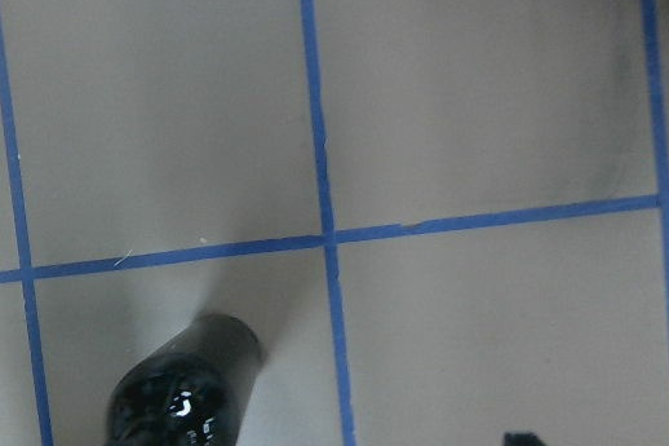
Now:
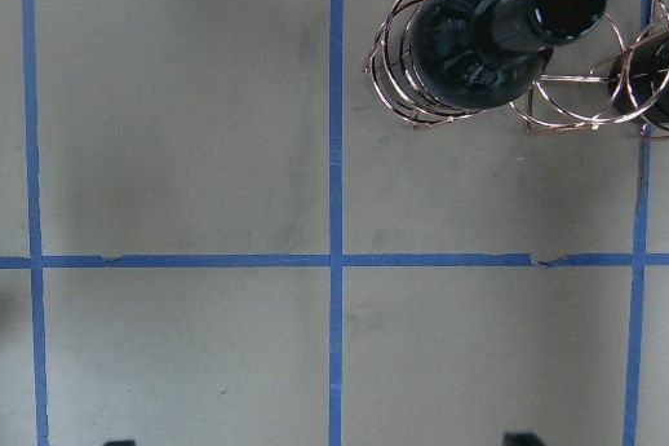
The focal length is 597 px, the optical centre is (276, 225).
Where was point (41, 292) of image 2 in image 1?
[337, 270]
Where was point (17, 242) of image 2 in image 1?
[306, 220]
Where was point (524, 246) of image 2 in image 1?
out of view
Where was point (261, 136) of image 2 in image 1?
[569, 73]
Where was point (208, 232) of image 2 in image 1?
[518, 184]
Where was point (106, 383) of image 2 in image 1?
[416, 363]
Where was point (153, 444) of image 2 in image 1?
[473, 425]
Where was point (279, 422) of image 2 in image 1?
[615, 387]
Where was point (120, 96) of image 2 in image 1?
[409, 49]
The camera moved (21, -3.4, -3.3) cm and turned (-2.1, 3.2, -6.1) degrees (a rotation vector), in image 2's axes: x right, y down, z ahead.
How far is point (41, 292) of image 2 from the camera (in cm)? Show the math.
In image 1: (337, 270)
Lens distortion: small
Corrected for the turn = (337, 270) rotated by (2.1, -3.2, 6.1) degrees = (299, 252)
Shift in x = 299 - 41 = 258 px
Pixels from centre = 299 - 276 = 23 px
Depth = (focal length × move right - pixels from centre × move ahead) / shift = (597 × 21 - 23 × (-3.3)) / 258 = (12537 - (-75.9)) / 258 = 12612.9 / 258 = 48.9 cm
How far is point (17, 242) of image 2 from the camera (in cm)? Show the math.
In image 1: (306, 220)
Lens distortion: small
Corrected for the turn = (306, 220) rotated by (2.1, -3.2, 6.1) degrees = (274, 200)
Shift in x = 274 - 17 = 257 px
Pixels from centre = 274 - 276 = -2 px
Depth = (focal length × move right - pixels from centre × move ahead) / shift = (597 × 21 - (-2) × (-3.3)) / 257 = (12537 - 6.6) / 257 = 12530.4 / 257 = 48.8 cm
